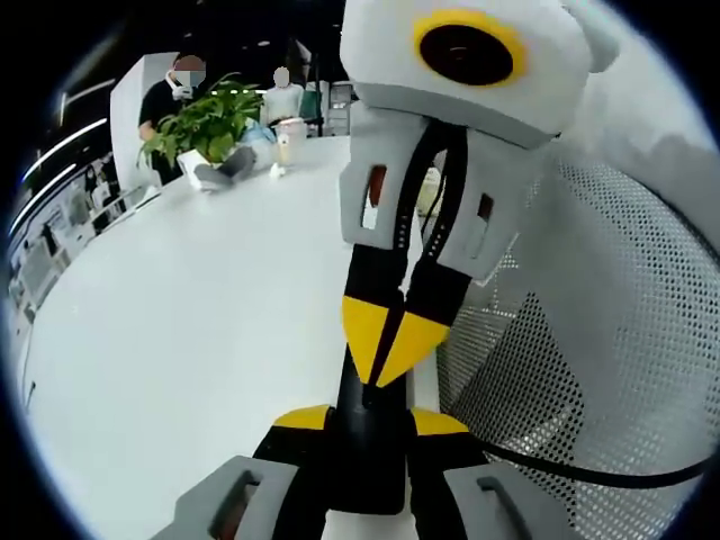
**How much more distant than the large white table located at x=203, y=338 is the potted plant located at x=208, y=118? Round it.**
About 20 centimetres further away.

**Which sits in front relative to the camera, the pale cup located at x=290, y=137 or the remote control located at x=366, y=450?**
Pretty sure it's the remote control.

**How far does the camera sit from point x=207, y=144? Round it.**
Maybe 41 centimetres.

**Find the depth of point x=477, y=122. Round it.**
Around 6 centimetres.

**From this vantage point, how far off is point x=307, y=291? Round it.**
Looks like 20 centimetres.

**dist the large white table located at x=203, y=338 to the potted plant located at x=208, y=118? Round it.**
roughly 57 centimetres

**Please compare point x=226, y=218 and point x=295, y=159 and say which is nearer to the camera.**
Point x=226, y=218, I think.

